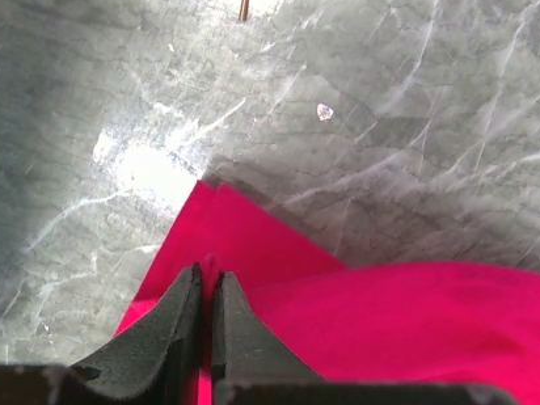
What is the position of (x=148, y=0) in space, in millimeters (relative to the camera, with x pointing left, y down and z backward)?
(49, -82, -208)

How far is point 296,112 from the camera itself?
21.9 cm

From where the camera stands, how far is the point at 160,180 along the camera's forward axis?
0.231 meters

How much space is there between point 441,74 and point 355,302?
0.102 meters

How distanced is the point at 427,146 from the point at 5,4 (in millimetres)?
188

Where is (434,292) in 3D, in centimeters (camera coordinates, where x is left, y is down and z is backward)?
(-7.2, 4.0, -23.0)

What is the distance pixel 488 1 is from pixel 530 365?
6.26 inches

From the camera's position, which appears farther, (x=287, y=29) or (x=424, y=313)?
(x=424, y=313)

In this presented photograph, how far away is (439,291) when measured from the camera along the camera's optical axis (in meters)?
0.230

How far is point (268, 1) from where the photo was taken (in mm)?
206

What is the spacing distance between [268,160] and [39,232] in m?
0.118

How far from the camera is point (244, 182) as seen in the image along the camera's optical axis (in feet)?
0.754

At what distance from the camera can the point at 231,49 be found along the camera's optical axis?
21.2 cm

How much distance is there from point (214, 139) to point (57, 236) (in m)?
0.093

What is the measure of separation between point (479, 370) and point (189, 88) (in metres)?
0.181

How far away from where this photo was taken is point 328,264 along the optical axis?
9.29 inches

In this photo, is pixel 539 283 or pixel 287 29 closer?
pixel 287 29

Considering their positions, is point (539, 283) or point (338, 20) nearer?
point (338, 20)

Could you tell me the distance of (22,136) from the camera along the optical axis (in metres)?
0.228

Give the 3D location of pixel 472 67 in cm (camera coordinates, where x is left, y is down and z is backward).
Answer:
(-7.9, -5.3, -21.0)

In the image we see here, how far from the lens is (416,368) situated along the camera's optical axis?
235 mm
